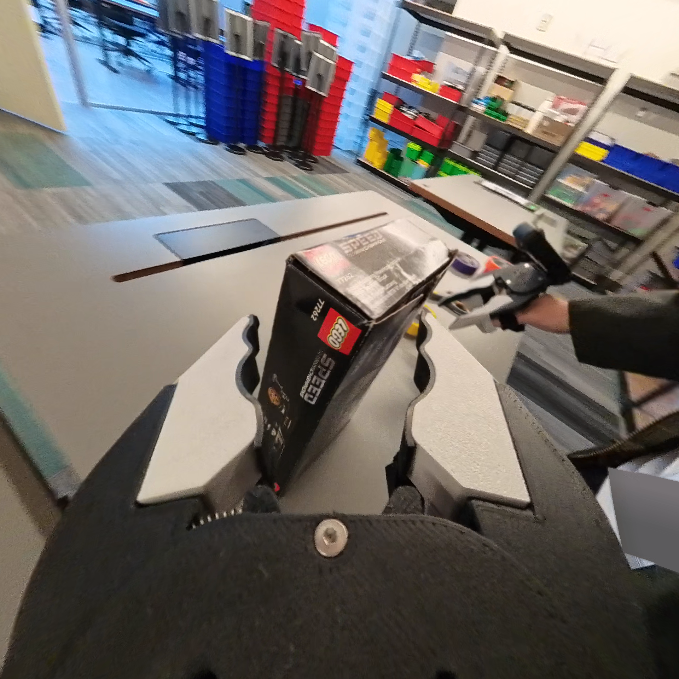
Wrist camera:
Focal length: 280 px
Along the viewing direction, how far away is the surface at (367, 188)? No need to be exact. approximately 3.9 metres
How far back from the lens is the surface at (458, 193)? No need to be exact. approximately 1.6 metres
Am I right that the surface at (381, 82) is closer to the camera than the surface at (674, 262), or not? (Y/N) N
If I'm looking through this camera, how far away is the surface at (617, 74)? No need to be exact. approximately 3.0 metres
